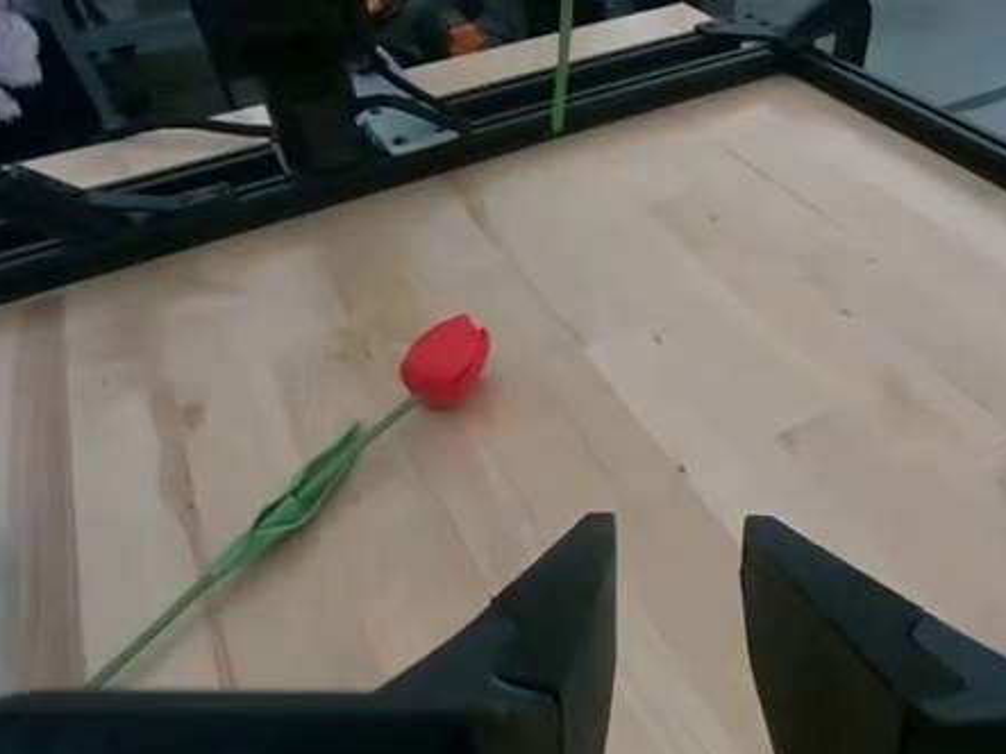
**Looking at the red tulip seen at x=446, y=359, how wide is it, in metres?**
0.045 m

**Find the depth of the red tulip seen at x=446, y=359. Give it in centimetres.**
33.4 cm

